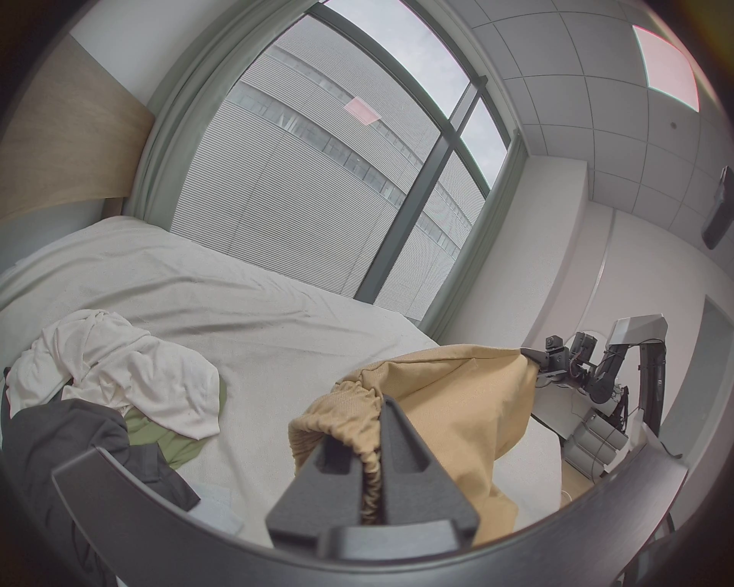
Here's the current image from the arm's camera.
How much distance separates the camera from point column 525, row 237 (feet)? Round it.
Answer: 6ft
If I'm looking through this camera, how far away is point column 357, row 323 (feet)? Round it.
Answer: 3ft
For point column 393, row 231 and point column 524, row 157, which is farther from the camera?
Answer: point column 524, row 157
Okay, point column 356, row 201 versus point column 234, row 325: which one's closer to the camera?
Answer: point column 234, row 325
Looking at this photo, what's the depth of point column 527, row 260 (feet)? Round it.
Answer: 5ft
Point column 356, row 201 and point column 357, row 323: distance (feet)? Round it.
Answer: 3ft
distance point column 234, row 325 and point column 393, row 231
(Unit: feet) Round it.
Answer: 4ft
